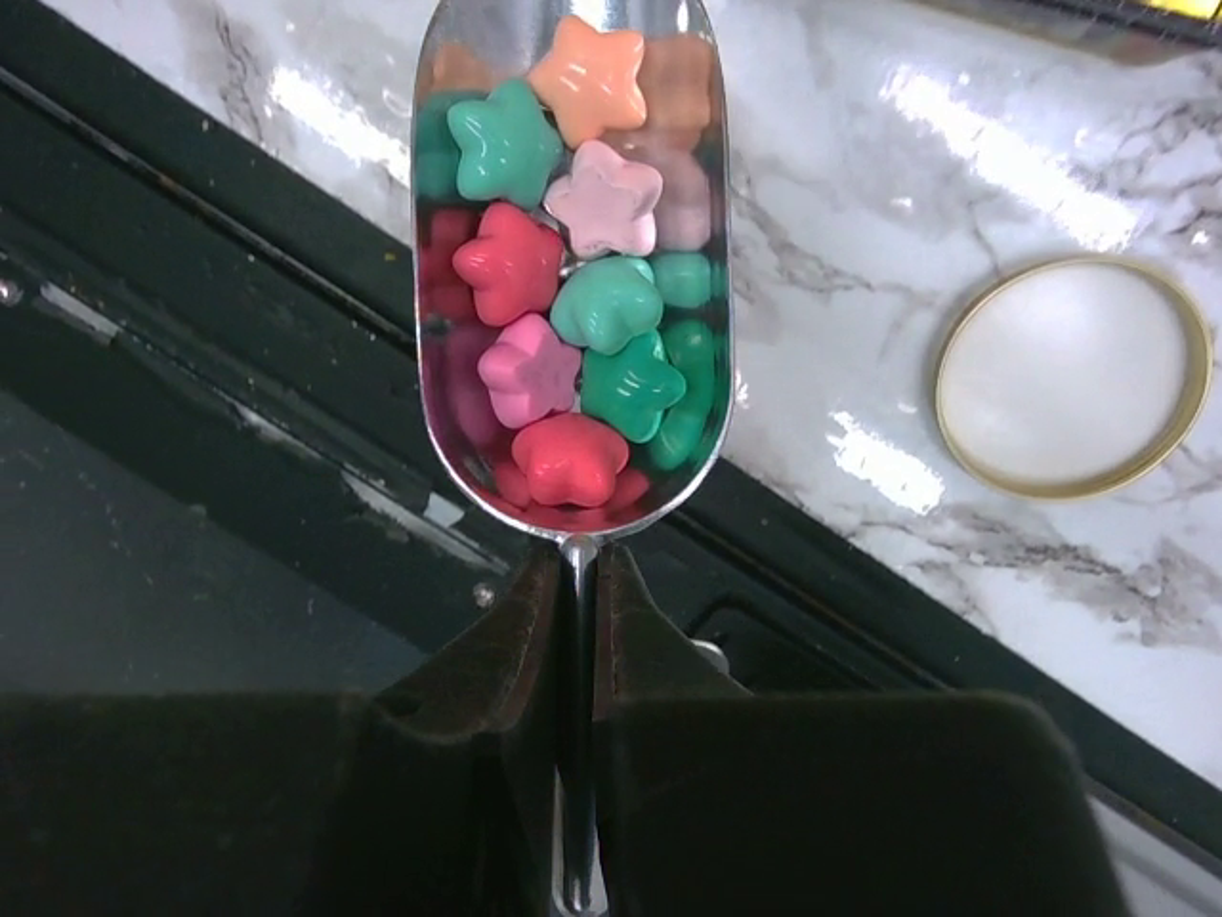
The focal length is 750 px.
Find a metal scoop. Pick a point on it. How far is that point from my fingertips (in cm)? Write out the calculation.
Where the fingertips would meet: pixel (585, 562), depth ≈ 14.9 cm
Metal scoop: pixel (482, 42), depth ≈ 13.3 cm
Forward = object depth − fingertip depth = 13.3 − 14.9 = -1.6 cm
Right of the fingertips ≈ -1.8 cm
Down from the fingertips ≈ -9.5 cm
Straight-line distance = √(forward² + right² + down²) = √((-1.6)² + (-1.8)² + (-9.5)²) = 9.8 cm
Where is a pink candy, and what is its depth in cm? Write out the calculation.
Pixel: (527, 371)
Edges: (488, 387), (578, 350)
Size in pixels = √((578 − 488)² + (387 − 350)²) = 97 px
True size ≈ 1.8 cm
Depth = focal length × true size ÷ size in pixels = 750 × 1.8 ÷ 97 = 13.9 cm
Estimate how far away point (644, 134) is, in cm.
13.7
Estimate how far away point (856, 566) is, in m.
0.30
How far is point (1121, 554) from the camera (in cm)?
28.1
